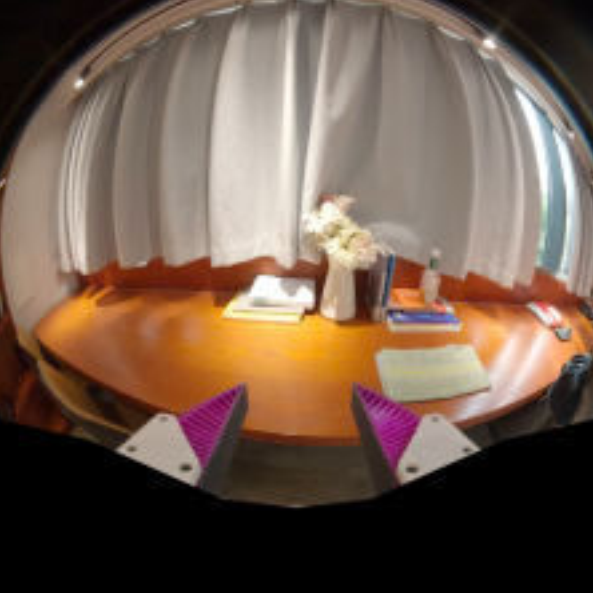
Find the depth of the blue book at 420,316. Measure in cm. Answer in JSON.

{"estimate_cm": 73.9}

Any bottle in view? Answer in JSON.

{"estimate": true}

Point to the pale green folded towel, then give the depth in cm. Answer in JSON.

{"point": [431, 372], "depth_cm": 53.0}

Point to a wooden table, then give the depth in cm. Answer in JSON.

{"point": [239, 359], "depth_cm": 61.8}

